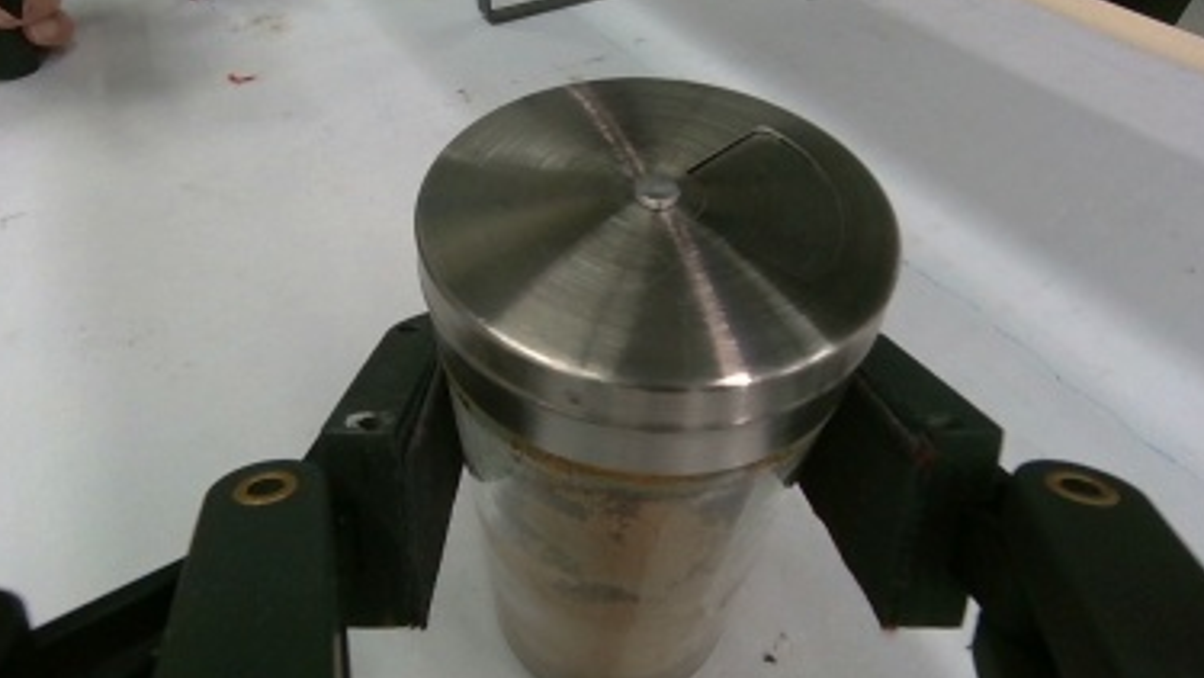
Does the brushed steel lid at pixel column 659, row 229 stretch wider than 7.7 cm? no
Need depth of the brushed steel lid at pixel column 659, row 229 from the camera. approx. 5.8 cm
